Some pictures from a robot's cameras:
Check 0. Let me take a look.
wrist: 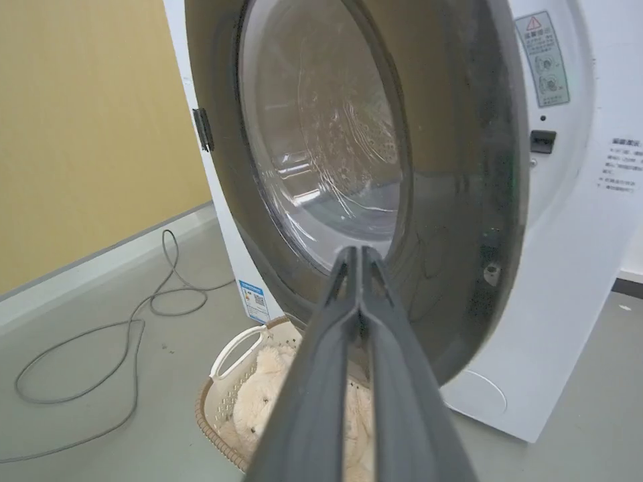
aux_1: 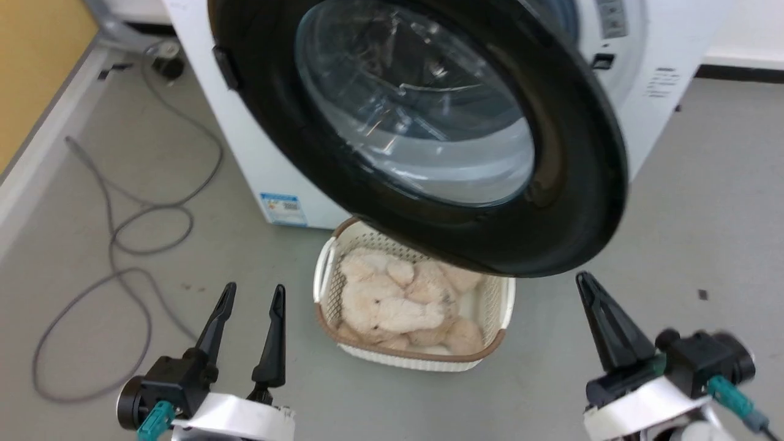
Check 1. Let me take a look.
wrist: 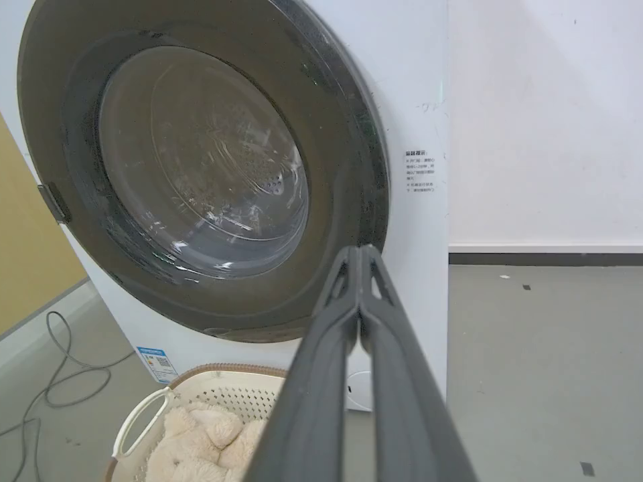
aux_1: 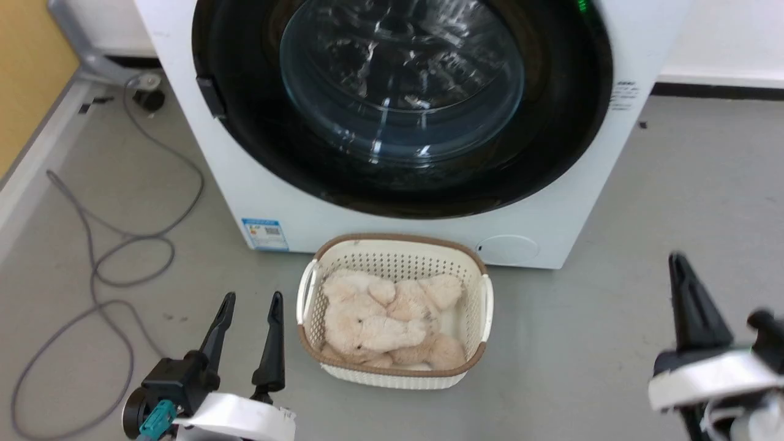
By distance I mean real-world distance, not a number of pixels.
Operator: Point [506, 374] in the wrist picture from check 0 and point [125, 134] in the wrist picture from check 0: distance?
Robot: 113.6 cm
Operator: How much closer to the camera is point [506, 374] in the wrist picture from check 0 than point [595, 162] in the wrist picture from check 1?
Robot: 27.9 cm
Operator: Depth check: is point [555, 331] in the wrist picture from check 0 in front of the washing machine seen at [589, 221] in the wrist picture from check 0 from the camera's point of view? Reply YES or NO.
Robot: NO
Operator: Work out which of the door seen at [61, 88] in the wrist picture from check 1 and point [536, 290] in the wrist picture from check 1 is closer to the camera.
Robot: the door seen at [61, 88] in the wrist picture from check 1
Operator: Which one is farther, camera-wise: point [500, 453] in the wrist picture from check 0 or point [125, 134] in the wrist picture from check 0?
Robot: point [125, 134] in the wrist picture from check 0
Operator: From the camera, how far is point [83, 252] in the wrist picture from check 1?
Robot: 58.9 cm
